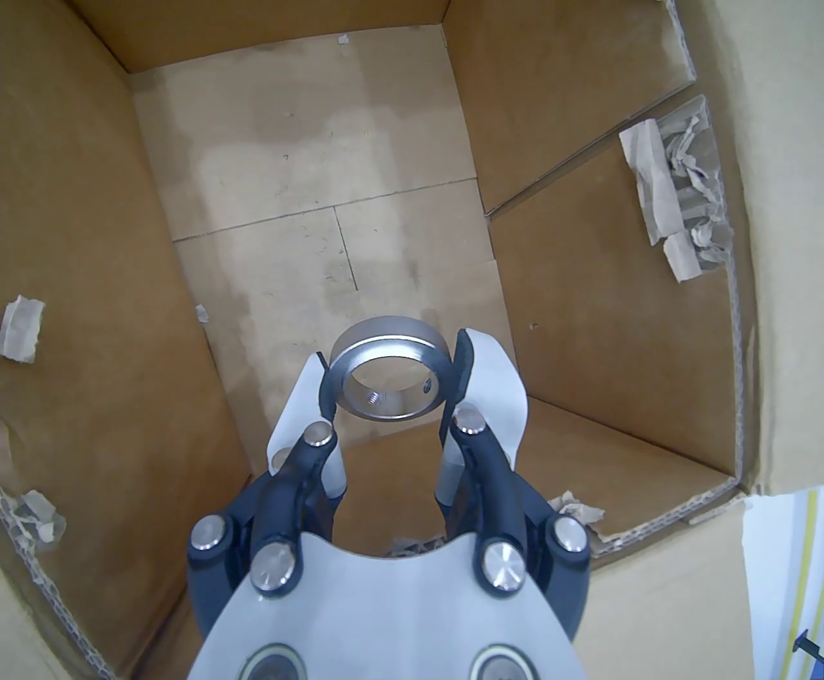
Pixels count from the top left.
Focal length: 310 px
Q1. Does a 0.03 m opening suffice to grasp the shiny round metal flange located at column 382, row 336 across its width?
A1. No

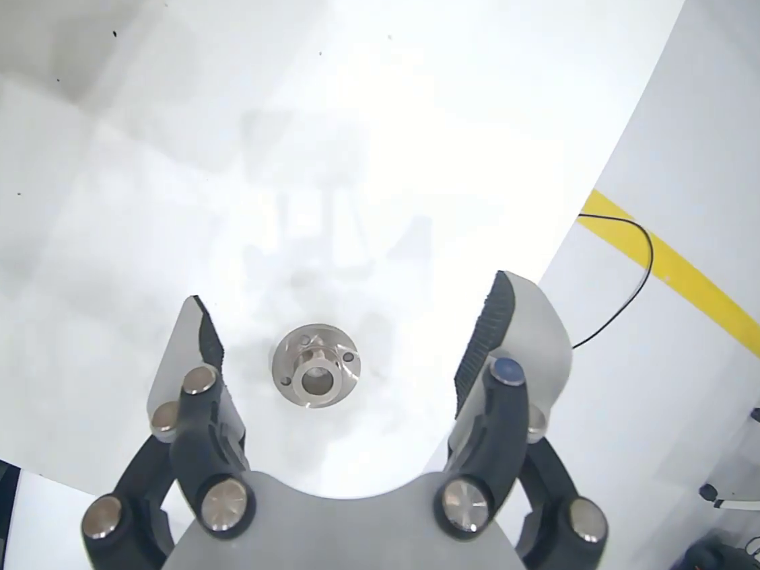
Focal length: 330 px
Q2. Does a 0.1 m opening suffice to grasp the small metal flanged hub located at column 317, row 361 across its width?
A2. Yes

